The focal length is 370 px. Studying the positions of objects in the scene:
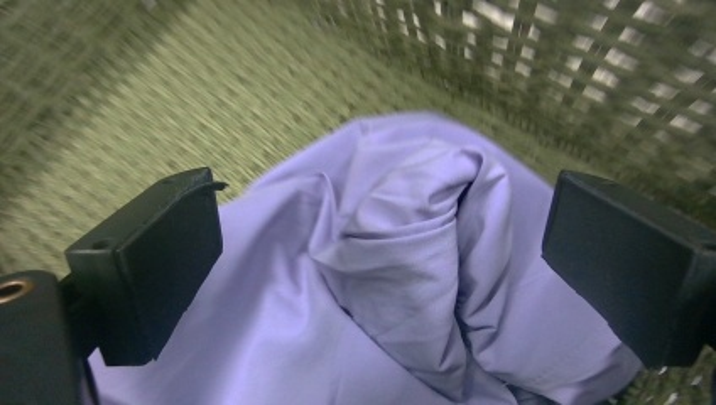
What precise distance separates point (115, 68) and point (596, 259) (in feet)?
1.02

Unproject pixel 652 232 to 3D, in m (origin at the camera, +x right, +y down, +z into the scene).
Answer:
(0.052, 0.005, 0.065)

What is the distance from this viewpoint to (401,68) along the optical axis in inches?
8.46

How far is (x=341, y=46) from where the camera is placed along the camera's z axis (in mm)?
229

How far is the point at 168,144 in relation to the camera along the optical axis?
23.7 cm

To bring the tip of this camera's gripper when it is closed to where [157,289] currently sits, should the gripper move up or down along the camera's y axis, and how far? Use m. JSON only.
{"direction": "down", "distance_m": 0.021}

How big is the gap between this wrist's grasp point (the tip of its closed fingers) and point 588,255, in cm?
5.6

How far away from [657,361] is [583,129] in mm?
122

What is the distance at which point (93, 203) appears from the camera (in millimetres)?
236

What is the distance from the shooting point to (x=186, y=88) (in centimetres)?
24.7

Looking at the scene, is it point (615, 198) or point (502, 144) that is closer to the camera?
point (615, 198)

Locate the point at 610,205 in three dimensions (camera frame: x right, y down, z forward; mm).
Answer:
(50, 0, 73)

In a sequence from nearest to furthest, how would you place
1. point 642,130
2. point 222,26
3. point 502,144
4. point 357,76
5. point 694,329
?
1. point 694,329
2. point 642,130
3. point 502,144
4. point 357,76
5. point 222,26

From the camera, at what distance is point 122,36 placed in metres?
0.26

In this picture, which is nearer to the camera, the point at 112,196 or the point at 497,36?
the point at 497,36

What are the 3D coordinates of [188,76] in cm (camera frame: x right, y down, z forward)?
(-11.6, -8.6, 24.9)

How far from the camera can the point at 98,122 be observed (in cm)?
25.4

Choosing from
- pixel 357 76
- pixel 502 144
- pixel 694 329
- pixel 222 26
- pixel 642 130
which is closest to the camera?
pixel 694 329

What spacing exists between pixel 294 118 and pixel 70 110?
0.17m

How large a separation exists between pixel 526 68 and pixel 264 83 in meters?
0.16

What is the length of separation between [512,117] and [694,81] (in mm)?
83

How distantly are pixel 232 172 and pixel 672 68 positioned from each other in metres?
0.20

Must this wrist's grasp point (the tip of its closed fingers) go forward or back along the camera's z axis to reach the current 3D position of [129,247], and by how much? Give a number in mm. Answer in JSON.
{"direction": "back", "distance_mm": 46}

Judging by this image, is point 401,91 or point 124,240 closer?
point 124,240

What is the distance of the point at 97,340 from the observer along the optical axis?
6.4 cm

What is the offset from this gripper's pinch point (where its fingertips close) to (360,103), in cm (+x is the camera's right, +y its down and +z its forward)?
(-0.3, -5.4, 10.9)

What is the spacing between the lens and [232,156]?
225 mm
